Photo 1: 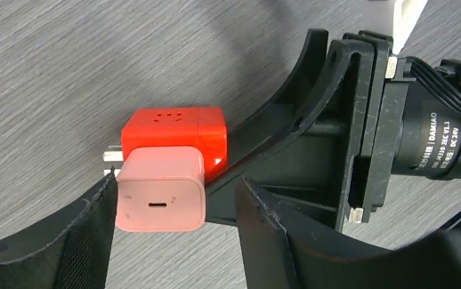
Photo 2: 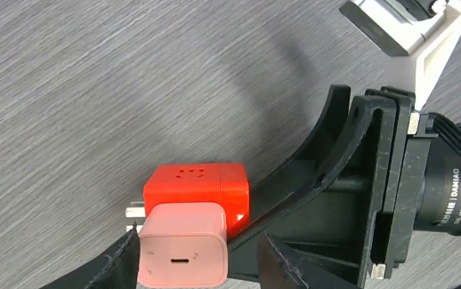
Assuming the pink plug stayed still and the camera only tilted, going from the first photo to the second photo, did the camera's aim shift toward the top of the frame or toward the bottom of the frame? toward the top of the frame
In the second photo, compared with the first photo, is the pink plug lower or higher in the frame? lower
